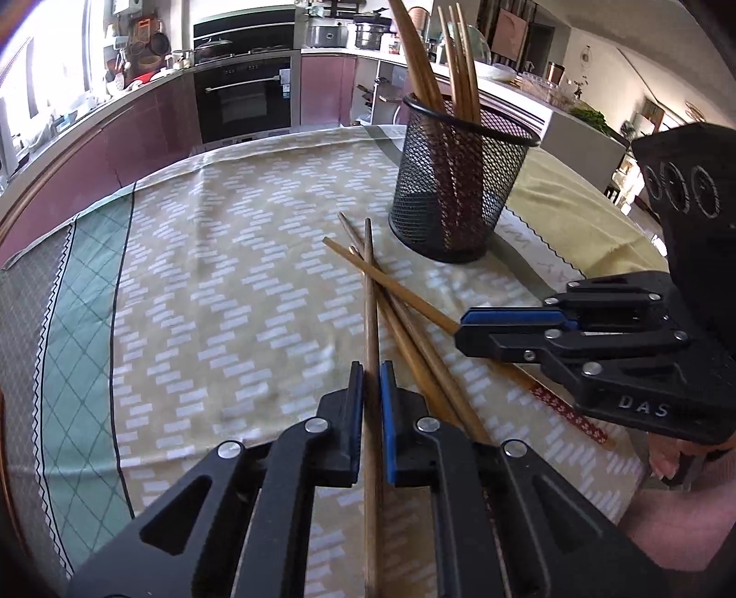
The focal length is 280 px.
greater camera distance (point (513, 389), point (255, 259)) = point (255, 259)
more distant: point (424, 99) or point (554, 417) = point (424, 99)
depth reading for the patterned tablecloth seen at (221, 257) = 0.169 m
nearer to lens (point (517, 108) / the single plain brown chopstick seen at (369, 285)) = the single plain brown chopstick seen at (369, 285)
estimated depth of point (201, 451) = 0.097 m
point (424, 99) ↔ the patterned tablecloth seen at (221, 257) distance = 0.169 m
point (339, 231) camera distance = 0.195 m
